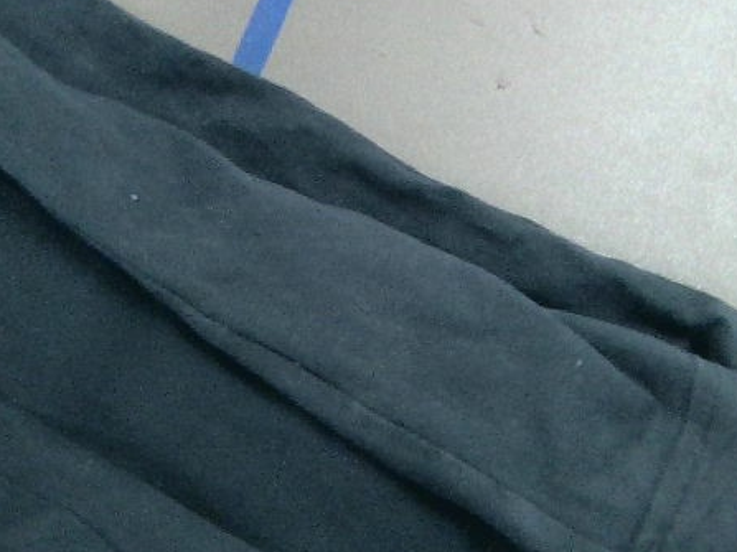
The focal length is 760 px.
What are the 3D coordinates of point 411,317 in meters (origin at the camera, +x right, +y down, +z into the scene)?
(0.011, 0.011, 0.198)

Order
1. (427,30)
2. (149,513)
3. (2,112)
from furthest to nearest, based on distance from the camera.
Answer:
(427,30) → (2,112) → (149,513)

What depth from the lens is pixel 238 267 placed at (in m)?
0.202

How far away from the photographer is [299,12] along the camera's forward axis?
0.758 ft

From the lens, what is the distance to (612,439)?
0.632 ft

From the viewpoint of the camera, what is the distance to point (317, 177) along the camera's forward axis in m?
0.217

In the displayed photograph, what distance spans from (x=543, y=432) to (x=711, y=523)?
4.4 cm

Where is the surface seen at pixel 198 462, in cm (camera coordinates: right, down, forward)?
(-4.4, 4.8, 19.7)

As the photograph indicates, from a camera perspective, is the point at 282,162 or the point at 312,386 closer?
the point at 312,386

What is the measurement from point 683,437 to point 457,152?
0.321 feet

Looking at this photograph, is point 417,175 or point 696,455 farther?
point 417,175

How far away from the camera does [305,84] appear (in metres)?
0.227

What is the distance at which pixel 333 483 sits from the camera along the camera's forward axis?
0.639 feet

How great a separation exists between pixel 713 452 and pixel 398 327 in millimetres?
83

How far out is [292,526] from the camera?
0.191 m

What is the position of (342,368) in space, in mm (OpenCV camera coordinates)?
(-7, 24, 194)

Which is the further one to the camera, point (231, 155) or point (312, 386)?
point (231, 155)

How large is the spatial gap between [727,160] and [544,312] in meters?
0.078

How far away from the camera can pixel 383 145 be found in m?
0.224

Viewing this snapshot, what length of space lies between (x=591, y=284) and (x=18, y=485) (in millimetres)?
158

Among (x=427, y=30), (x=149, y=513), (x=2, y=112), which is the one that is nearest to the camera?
(x=149, y=513)

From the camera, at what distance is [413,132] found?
0.738ft

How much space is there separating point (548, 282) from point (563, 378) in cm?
2.9
